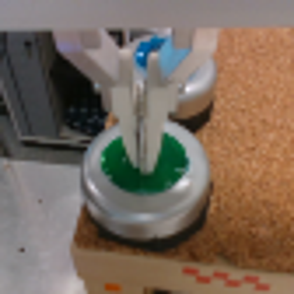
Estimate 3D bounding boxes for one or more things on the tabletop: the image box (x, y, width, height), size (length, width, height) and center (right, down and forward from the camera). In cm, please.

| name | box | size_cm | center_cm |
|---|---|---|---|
| silver round button | [80, 122, 130, 120] | [6.5, 5.7, 3.7] | [-0.1, 2.2, 19.7] |

